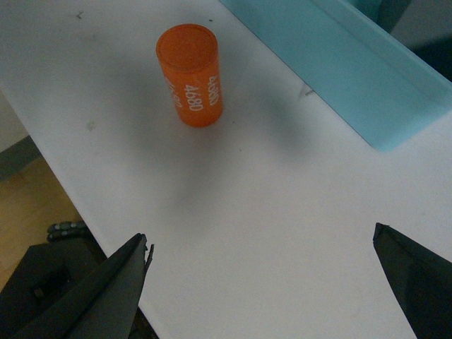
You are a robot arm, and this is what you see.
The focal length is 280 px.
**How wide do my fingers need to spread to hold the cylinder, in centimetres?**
4.1 cm

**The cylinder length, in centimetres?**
8.9 cm

